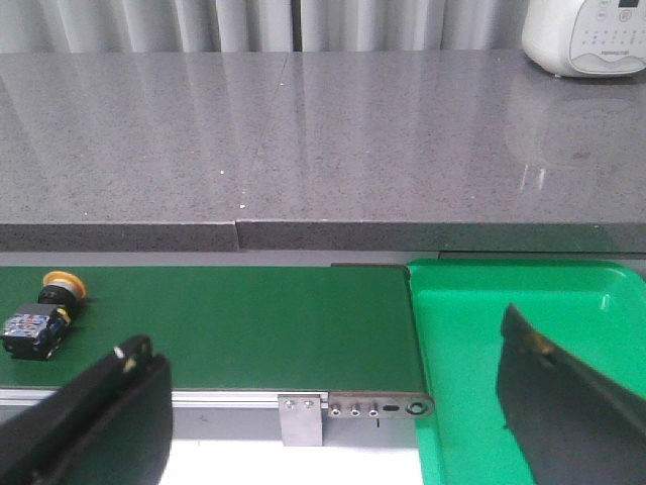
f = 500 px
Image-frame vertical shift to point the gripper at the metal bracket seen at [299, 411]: down
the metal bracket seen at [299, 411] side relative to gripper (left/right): left
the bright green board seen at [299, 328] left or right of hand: left
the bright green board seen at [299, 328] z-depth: 44 cm
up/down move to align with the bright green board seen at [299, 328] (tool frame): 16 cm down
